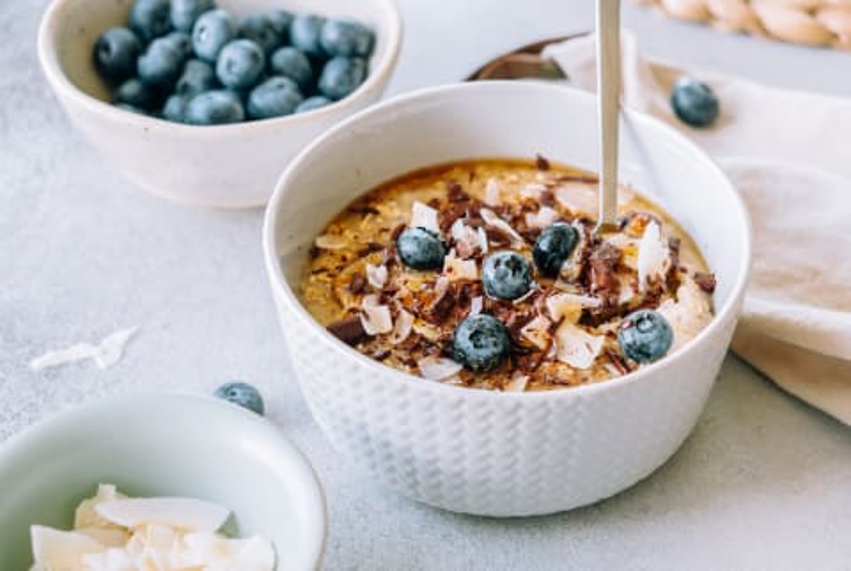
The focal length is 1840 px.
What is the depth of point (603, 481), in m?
0.494
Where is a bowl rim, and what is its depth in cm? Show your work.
Pixel: (468, 392)
Endpoints: (266, 219), (749, 265)
Apparent span = sqrt((749 - 266)**2 + (265 - 219)**2) = 485 px
True span ~ 13.2 cm
Depth = focal length * true span / apparent span = 1840 * 13.2 / 485 = 50.1 cm
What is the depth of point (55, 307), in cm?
58.6
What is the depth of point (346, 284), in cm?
53.1
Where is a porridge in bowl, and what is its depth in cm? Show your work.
Pixel: (507, 277)
Endpoints: (309, 266), (713, 288)
Apparent span = sqrt((713 - 309)**2 + (288 - 266)**2) = 405 px
True span ~ 11.4 cm
Depth = focal length * true span / apparent span = 1840 * 11.4 / 405 = 51.8 cm
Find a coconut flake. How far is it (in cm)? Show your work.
Pixel: (653, 256)
Endpoints: (644, 291), (655, 222)
Apparent span = sqrt((655 - 644)**2 + (291 - 222)**2) = 70 px
True span ~ 2.0 cm
Depth = focal length * true span / apparent span = 1840 * 2.0 / 70 = 52.6 cm
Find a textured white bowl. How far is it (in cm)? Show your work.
Pixel: (495, 422)
Endpoints: (374, 107), (616, 490)
Apparent span = sqrt((616 - 374)**2 + (490 - 107)**2) = 453 px
True span ~ 12.2 cm
Depth = focal length * true span / apparent span = 1840 * 12.2 / 453 = 49.6 cm
